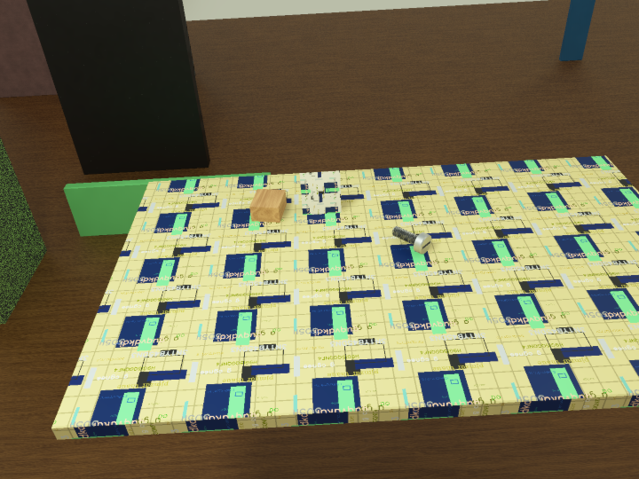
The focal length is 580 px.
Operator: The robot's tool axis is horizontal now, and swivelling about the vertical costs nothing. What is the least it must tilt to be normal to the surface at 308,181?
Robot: 0°
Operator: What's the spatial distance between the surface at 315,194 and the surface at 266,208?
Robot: 4 inches
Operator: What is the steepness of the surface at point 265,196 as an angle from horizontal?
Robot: 0°
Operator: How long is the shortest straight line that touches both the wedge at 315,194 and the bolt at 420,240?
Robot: 5 inches
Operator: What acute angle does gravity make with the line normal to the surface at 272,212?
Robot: 88°
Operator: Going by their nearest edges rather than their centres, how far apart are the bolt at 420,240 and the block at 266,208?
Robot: 9 inches
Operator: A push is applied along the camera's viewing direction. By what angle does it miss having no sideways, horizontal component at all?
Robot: 54°
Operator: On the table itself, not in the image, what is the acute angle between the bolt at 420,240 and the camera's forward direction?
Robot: 45°
